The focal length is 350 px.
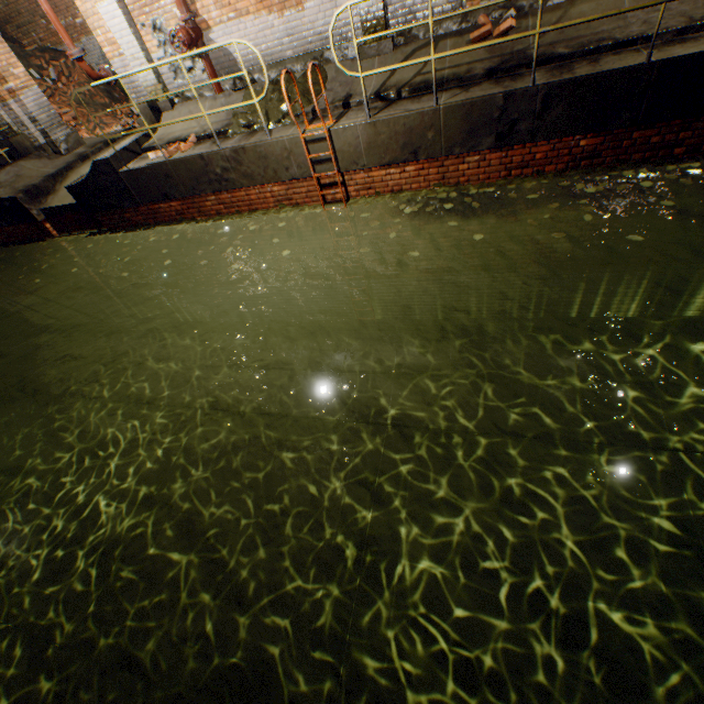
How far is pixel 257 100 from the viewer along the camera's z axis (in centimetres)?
555

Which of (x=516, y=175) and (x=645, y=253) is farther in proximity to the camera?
(x=645, y=253)

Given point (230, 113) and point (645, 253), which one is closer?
point (645, 253)

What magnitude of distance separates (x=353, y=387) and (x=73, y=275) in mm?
8806

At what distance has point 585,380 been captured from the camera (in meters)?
6.96

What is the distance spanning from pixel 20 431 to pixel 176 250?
8.05 m

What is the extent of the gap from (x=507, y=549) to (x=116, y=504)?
27.8 feet

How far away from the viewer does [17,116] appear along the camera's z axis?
907cm

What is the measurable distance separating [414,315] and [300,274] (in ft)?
9.20

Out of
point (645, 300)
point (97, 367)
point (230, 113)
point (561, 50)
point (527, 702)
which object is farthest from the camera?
point (97, 367)

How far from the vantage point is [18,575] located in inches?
298

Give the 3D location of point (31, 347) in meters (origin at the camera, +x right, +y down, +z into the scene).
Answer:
(-11.60, -0.18, 12.73)

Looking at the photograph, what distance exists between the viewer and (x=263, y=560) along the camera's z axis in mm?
6680

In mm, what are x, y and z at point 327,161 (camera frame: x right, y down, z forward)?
(-419, -3230, 5957)

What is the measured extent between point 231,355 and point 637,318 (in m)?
9.49

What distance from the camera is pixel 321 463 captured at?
7672mm

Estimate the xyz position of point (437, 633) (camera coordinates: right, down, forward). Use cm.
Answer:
(130, 430, 539)

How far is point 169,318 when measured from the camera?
1093cm

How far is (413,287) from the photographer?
7680 millimetres

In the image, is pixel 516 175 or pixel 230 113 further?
pixel 230 113

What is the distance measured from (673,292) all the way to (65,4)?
18.9 meters

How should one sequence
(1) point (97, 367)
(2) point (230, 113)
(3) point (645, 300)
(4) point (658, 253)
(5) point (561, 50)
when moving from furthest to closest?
(1) point (97, 367) > (2) point (230, 113) > (3) point (645, 300) > (4) point (658, 253) > (5) point (561, 50)

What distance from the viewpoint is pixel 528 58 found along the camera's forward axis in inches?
202
